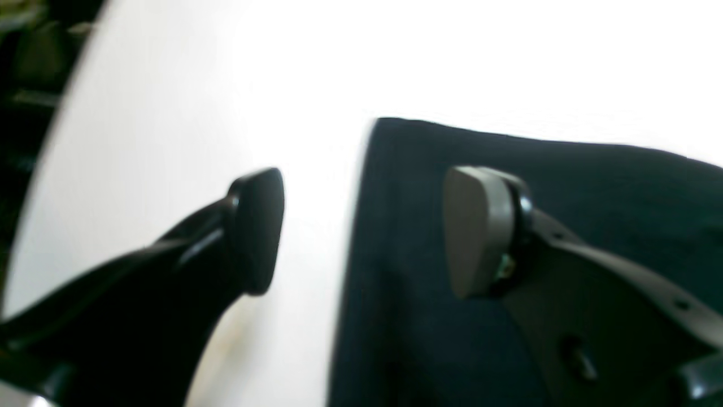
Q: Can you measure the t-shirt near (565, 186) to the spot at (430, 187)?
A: The straight-line distance between the t-shirt near (565, 186) and the spot at (430, 187) is 9.3 centimeters.
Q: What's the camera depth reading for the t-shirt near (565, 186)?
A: The t-shirt near (565, 186) has a depth from the camera of 20.8 centimeters.
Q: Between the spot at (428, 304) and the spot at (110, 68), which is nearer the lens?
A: Between the spot at (428, 304) and the spot at (110, 68), the nearer to the camera turns out to be the spot at (428, 304).
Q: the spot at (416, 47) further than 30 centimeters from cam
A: no
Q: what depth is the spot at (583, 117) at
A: In camera coordinates, the spot at (583, 117) has a depth of 21.3 centimeters.
